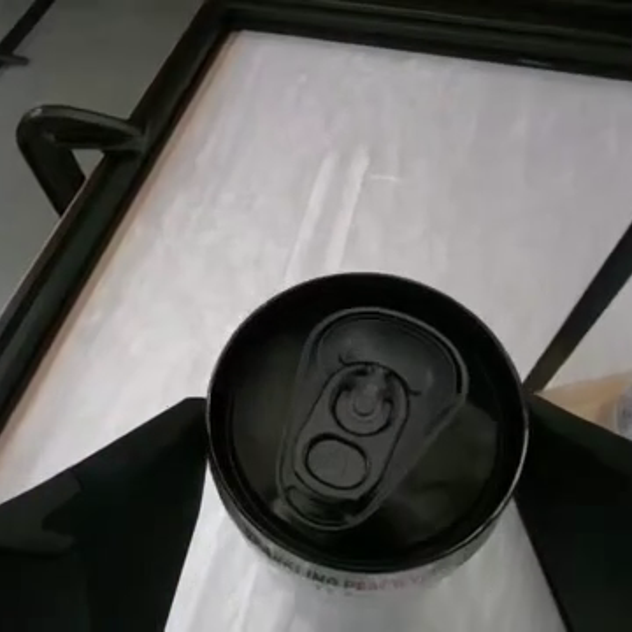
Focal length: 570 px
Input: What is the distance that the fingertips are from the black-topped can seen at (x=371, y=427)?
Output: 1.5 cm from the fingertips.
